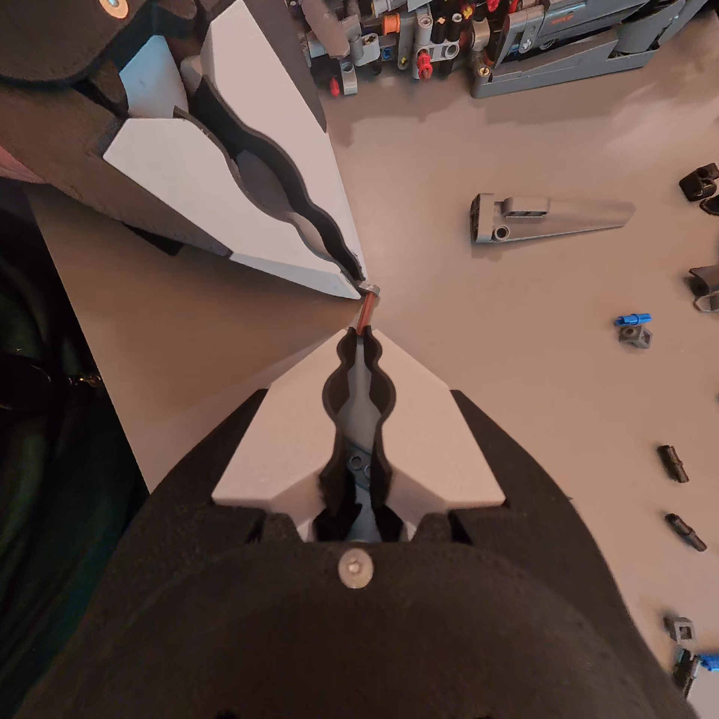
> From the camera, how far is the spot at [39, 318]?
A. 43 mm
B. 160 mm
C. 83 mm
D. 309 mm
B
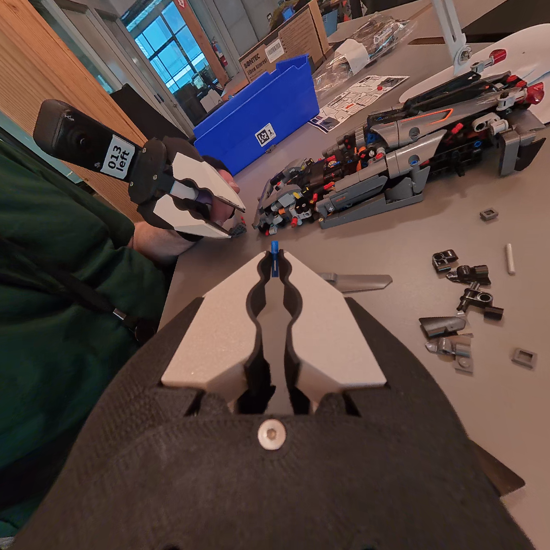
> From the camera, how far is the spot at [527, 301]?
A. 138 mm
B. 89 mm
A
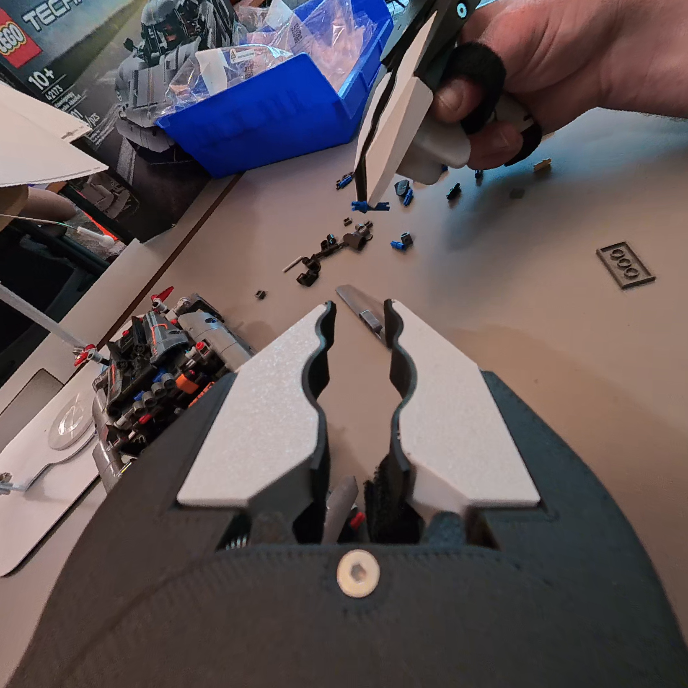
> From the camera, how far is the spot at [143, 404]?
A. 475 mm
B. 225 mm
B
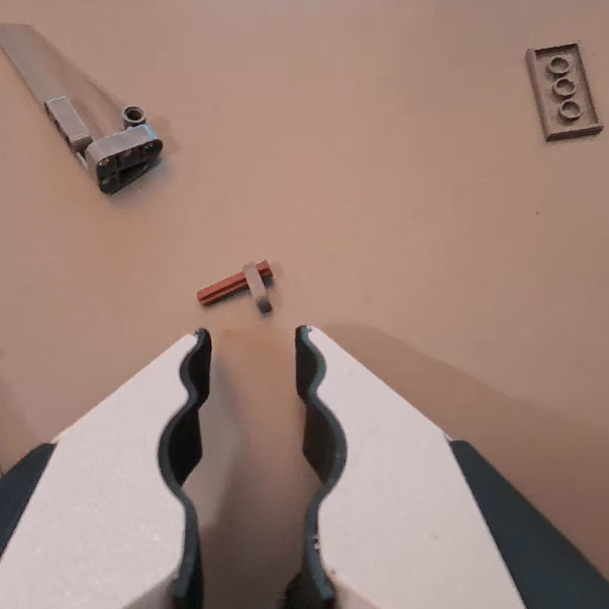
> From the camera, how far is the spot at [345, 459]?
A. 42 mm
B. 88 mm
B
